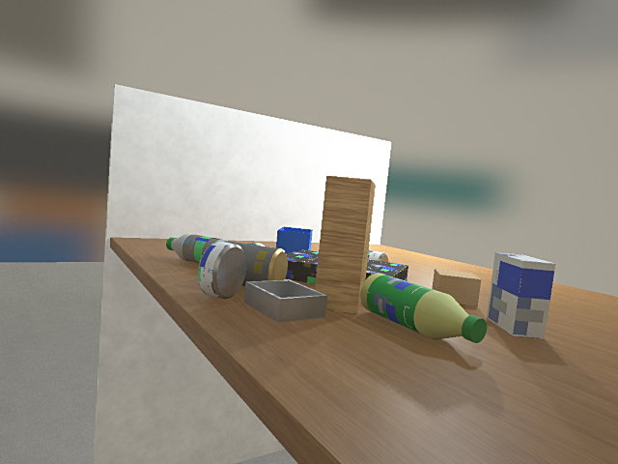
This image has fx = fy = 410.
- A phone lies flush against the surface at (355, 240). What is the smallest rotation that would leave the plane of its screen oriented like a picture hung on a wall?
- 0°.
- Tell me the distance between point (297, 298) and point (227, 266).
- 12.9 cm.
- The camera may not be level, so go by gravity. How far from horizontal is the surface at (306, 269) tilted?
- 89°.
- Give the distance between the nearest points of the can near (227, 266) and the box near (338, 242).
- 11.7 cm.
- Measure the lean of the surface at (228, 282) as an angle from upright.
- 0°.
